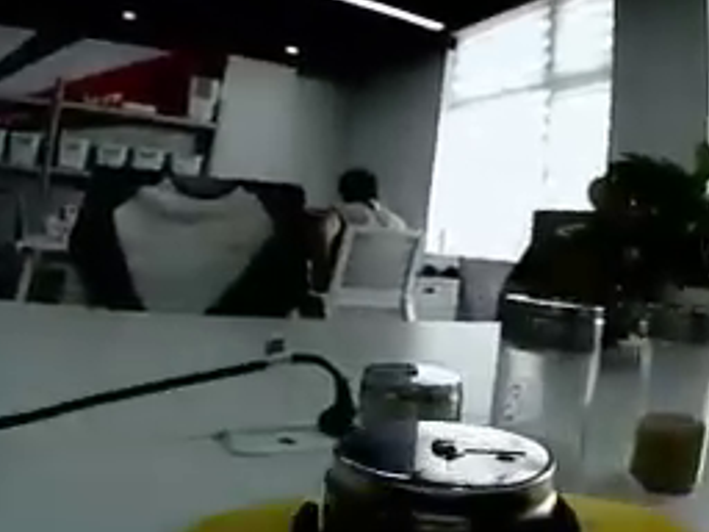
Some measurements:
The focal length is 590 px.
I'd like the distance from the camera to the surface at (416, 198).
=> Estimated at 4.48 m.
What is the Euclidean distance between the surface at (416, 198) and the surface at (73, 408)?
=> They're about 4.26 m apart.
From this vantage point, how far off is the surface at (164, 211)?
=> 1.07 m.
